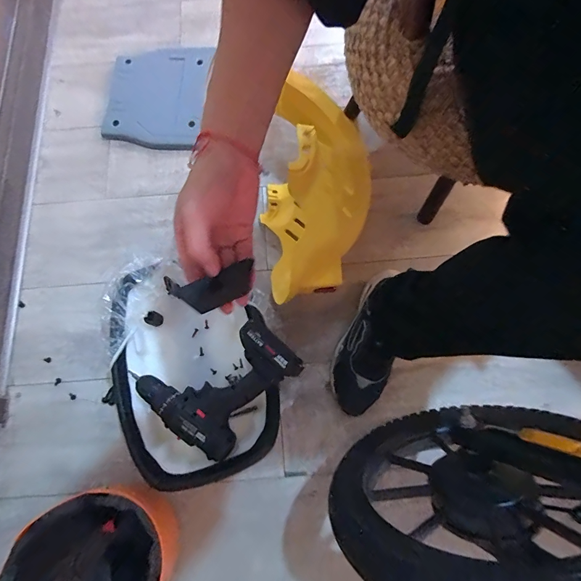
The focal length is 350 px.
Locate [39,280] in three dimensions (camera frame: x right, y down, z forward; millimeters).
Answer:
(-526, -20, 732)

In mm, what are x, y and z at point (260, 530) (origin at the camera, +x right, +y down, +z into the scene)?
(-52, 416, 607)

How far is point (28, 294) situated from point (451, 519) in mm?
841

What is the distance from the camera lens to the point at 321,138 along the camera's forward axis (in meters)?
0.638

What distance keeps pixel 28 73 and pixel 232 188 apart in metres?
0.945

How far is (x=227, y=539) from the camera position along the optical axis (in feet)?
1.976

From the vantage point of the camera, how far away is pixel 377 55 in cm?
51.4

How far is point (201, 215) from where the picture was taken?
303 mm

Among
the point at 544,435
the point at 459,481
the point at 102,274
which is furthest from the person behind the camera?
the point at 102,274

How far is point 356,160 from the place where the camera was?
0.662 m

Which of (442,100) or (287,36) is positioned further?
(442,100)

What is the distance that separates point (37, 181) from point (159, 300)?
0.471m

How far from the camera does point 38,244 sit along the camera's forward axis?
0.750m

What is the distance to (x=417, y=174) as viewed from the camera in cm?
75.7

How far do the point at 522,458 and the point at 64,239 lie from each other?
0.898 meters

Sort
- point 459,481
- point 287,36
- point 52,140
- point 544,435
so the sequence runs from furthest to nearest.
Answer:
point 52,140
point 459,481
point 544,435
point 287,36

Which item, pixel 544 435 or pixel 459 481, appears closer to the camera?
pixel 544 435

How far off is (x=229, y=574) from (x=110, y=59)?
47.24 inches

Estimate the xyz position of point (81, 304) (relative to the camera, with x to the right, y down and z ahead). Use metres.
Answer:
(-0.435, 0.029, 0.729)

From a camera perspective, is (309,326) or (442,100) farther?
(309,326)

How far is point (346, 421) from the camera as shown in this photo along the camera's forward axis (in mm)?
645

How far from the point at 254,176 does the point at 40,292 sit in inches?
25.14

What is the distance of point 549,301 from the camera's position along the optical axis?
382mm
